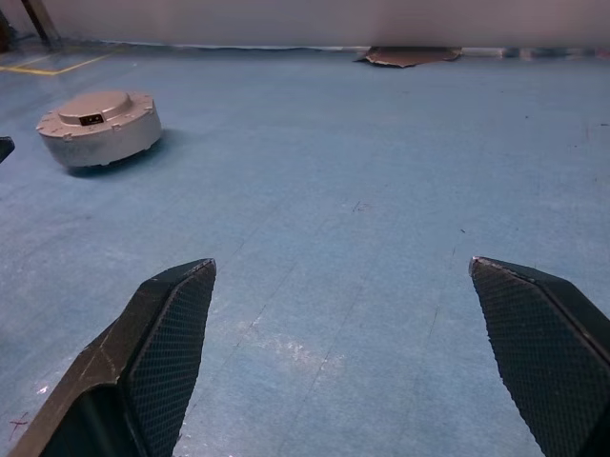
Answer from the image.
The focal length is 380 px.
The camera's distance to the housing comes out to 32 cm.
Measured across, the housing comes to 10 cm.
